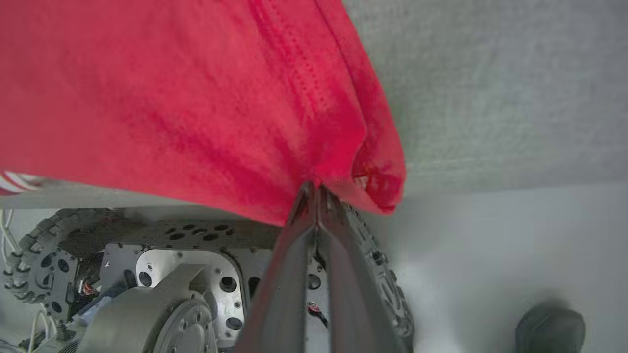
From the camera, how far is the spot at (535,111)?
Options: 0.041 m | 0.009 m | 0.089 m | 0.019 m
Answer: 0.089 m
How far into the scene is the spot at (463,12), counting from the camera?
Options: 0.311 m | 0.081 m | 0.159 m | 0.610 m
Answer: 0.081 m
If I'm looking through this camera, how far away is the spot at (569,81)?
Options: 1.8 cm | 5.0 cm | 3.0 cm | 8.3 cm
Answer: 8.3 cm
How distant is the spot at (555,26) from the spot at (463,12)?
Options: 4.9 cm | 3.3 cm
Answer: 3.3 cm
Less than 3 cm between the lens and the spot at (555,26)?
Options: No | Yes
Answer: No
